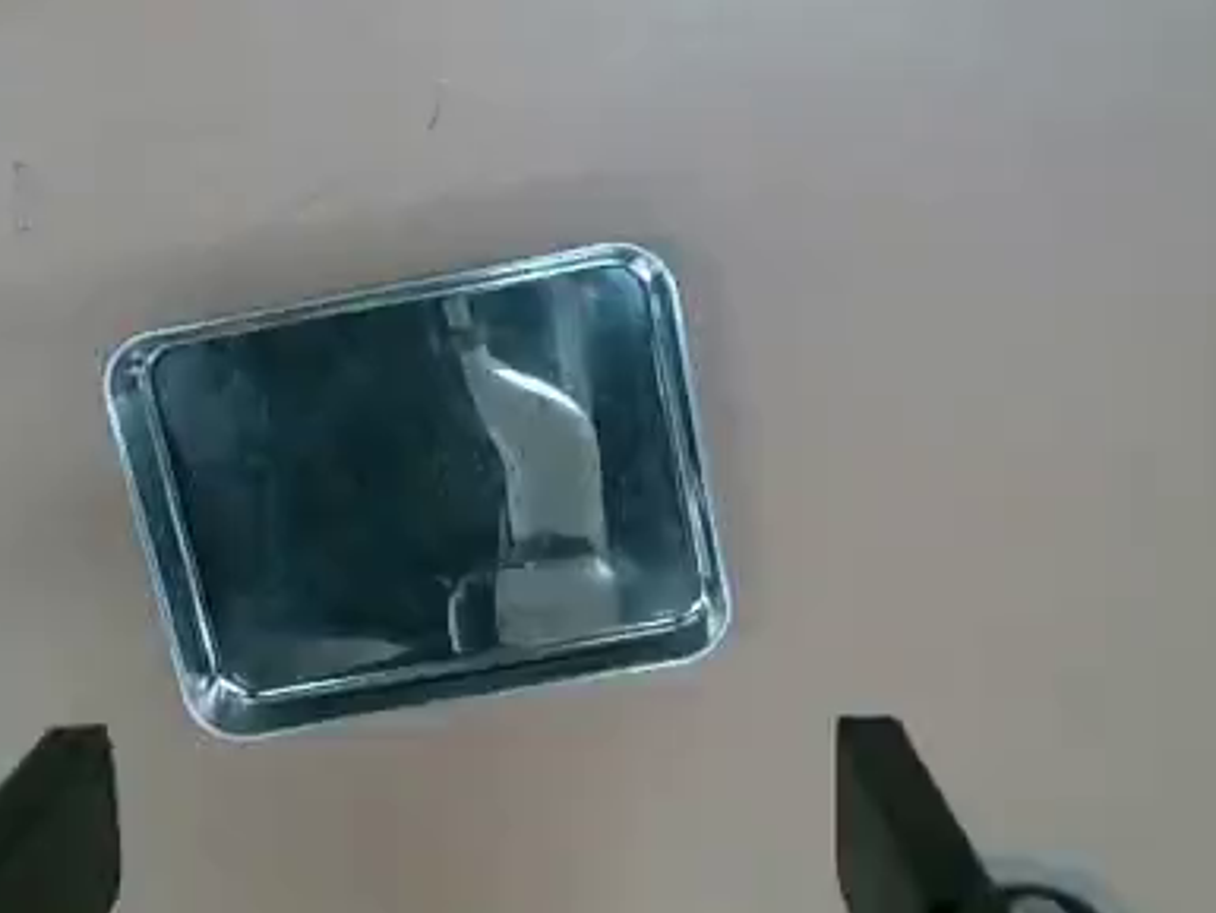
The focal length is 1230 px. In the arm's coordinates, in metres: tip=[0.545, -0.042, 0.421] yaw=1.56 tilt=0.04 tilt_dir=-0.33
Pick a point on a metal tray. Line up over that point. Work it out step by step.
Metal tray: at (418, 491)
Going straight down, the gripper lands at: (548, 283)
Error right in the image: about -0.062 m
Error up in the image: about -0.100 m
Image right, in the arm's axes = (cos(yaw), sin(yaw)) = (cos(1.56), sin(1.56)) = (0.011, 1.000)
Image up, in the arm's axes = (-sin(yaw), cos(yaw)) = (-1.000, 0.011)
Move = error right * image right + error up * image up = -0.062 * (0.011, 1.000) + (-0.100) * (-1.000, 0.011) = (0.099, -0.063) m
Goal = tip + move = (0.545, -0.042) + (0.099, -0.063) = (0.644, -0.105) m
Distance to move = sqrt(0.099^2 + (-0.063)^2) = 0.117 m
Already lined up (within 0.02 m)? 0.117 >= 0.02, so no
